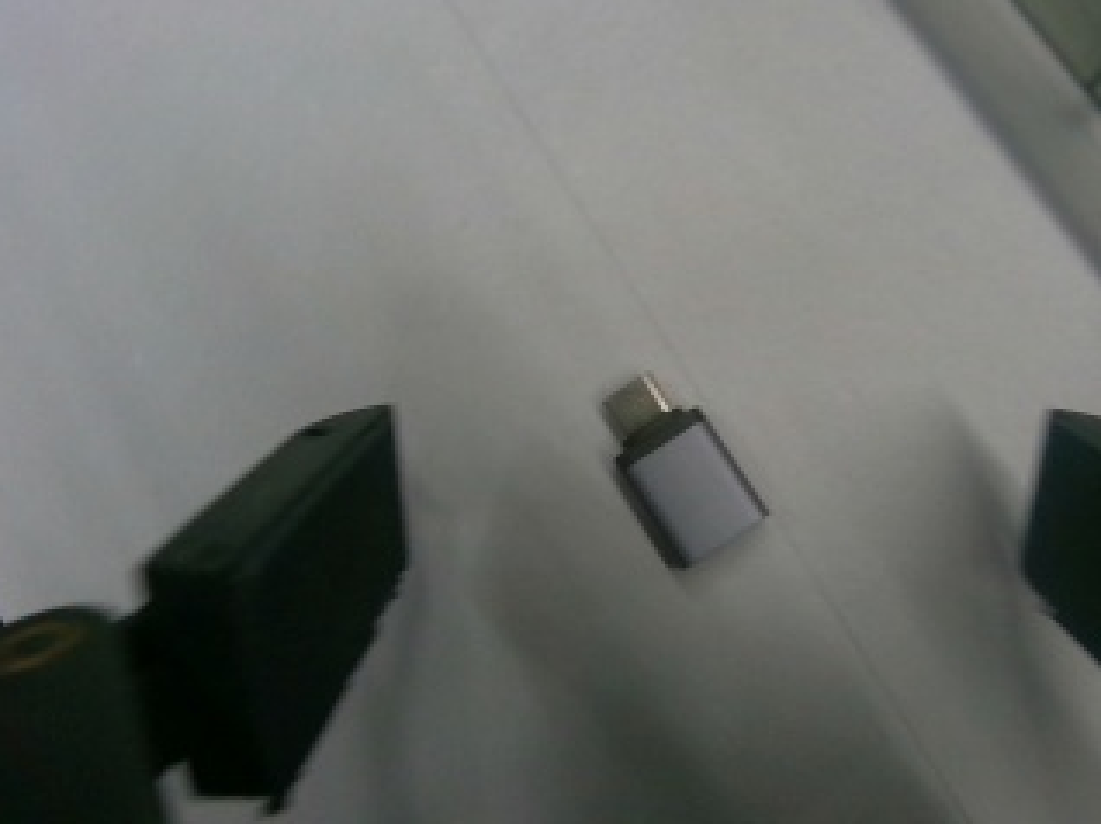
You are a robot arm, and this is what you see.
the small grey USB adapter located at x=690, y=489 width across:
1.4 centimetres
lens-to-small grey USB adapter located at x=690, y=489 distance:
10.5 centimetres
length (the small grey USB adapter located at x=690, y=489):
2.7 centimetres
